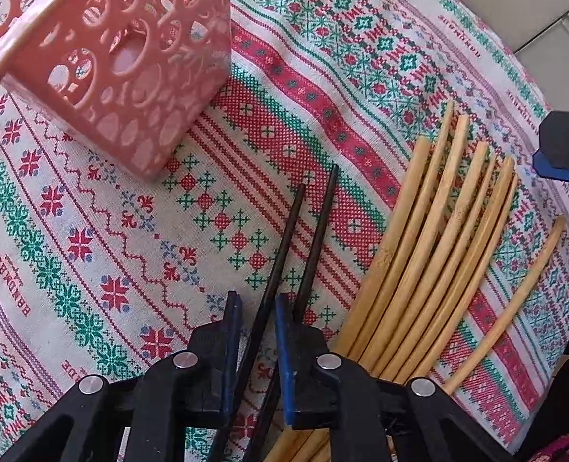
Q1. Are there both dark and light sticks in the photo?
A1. Yes, there are both.

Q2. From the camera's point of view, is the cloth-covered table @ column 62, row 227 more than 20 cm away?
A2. no

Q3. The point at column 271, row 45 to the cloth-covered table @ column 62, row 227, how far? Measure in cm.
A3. 12.8

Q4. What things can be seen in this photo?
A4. A pink container with holes, black sticks, tan sticks, a patterned cloth and dark gripper parts are in view.

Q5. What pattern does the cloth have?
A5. It has stripes with rows of small floral and leafy motifs.

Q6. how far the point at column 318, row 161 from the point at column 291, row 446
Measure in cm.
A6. 12.5

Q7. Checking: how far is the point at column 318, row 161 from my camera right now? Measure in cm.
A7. 12.7

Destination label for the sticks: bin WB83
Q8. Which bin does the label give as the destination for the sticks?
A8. Bin WB83

